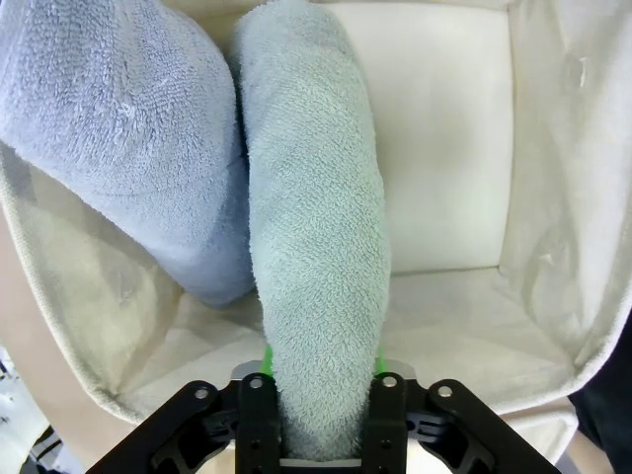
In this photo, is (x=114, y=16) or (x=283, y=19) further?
(x=283, y=19)

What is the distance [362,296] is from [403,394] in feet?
0.107

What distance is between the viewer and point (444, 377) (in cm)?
17.7

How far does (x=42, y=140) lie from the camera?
0.081m

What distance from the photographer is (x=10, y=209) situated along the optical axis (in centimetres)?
11.1

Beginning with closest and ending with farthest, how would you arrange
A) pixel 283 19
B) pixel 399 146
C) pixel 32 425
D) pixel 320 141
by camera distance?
1. pixel 320 141
2. pixel 283 19
3. pixel 399 146
4. pixel 32 425

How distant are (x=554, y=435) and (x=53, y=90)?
29.7 cm

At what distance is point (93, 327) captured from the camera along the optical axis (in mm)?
161

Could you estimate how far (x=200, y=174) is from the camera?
0.478 feet

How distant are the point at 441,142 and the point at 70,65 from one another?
0.217 meters

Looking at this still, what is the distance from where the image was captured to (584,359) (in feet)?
0.495

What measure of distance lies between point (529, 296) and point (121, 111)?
24.8cm

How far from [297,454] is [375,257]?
6.7 centimetres

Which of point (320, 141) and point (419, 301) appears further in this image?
point (419, 301)

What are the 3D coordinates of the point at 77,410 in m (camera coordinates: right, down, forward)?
(-0.326, 0.226, 0.375)

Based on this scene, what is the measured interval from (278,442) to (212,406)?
0.076 feet

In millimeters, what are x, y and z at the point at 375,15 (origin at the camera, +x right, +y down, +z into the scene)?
(37, -145, 193)

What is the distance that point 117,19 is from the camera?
8.3cm

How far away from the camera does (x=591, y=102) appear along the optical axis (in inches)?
5.17

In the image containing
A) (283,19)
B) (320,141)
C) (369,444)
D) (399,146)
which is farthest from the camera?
(399,146)

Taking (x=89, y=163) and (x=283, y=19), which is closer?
(x=89, y=163)

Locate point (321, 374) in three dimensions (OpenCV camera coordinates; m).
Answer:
(0.001, 0.037, 0.098)

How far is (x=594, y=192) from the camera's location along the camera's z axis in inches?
5.57
